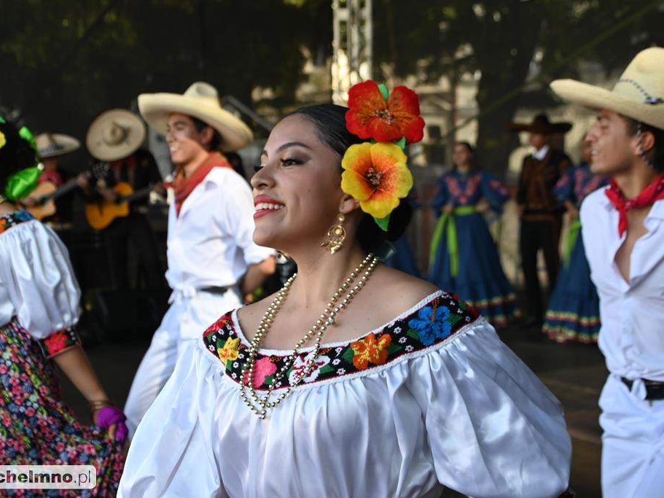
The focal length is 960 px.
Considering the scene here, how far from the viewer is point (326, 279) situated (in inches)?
88.2

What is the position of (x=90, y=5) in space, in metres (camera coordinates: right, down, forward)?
(-2.59, -2.62, 10.34)

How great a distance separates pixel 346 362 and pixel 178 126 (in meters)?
3.10

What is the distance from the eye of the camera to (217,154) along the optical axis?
4.80 meters

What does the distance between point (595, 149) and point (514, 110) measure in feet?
28.8

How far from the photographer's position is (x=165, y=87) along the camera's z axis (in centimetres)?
1099

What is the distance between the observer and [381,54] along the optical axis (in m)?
12.4

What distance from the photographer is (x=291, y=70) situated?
39.5 feet

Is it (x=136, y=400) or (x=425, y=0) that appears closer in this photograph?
(x=136, y=400)

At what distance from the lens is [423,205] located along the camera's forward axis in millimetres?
12620

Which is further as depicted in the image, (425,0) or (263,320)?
(425,0)

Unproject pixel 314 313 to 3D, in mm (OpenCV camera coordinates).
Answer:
(-40, 148, 2218)

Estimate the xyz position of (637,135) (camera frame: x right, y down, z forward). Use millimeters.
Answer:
(1091, -404, 3455)

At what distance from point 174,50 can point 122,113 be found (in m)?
1.44

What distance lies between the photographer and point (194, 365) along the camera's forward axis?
229 cm

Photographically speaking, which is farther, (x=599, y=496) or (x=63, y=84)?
(x=63, y=84)

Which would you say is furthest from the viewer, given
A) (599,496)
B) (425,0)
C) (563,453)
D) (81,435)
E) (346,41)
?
(425,0)

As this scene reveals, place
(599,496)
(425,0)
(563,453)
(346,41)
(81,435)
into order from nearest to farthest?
(563,453) → (81,435) → (599,496) → (346,41) → (425,0)

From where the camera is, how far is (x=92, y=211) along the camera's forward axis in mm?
9534

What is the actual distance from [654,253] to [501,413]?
1.46 m

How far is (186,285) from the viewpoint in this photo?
4611 mm

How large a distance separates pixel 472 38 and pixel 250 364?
34.8ft

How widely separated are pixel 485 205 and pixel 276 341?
802cm
